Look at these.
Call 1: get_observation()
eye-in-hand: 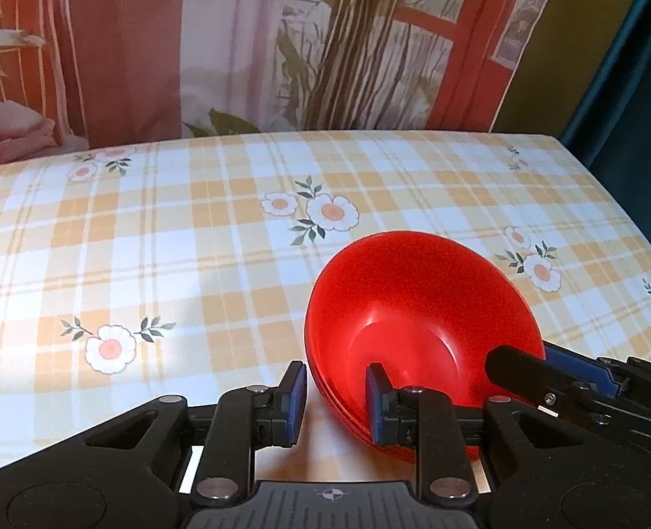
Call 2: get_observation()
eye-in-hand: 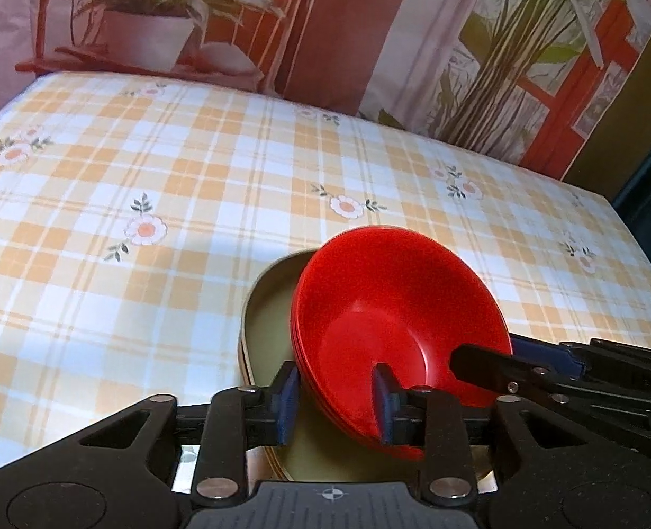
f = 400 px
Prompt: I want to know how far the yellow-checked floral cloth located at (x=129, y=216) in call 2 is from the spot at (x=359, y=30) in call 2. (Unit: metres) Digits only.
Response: 0.371

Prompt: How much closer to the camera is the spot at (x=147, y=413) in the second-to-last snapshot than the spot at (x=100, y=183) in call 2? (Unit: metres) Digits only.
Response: 0.186

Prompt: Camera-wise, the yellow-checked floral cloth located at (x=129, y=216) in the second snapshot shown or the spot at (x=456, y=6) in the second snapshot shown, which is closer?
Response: yellow-checked floral cloth located at (x=129, y=216) in the second snapshot shown

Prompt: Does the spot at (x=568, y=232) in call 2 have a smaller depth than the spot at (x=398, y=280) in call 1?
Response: no

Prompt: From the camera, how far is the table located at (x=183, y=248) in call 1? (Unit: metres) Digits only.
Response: 0.233

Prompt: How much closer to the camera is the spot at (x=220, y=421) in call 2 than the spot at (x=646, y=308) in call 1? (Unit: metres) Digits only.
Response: 0.194

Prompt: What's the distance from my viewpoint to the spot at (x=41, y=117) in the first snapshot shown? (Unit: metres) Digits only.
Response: 0.311

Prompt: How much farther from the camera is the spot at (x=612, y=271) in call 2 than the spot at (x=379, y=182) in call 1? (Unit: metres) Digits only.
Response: 0.104

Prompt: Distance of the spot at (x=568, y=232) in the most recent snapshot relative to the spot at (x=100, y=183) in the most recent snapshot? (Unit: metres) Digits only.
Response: 0.504

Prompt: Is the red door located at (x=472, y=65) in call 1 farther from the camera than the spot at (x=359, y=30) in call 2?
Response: no

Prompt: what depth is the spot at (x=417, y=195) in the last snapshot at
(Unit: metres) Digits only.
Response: 0.375

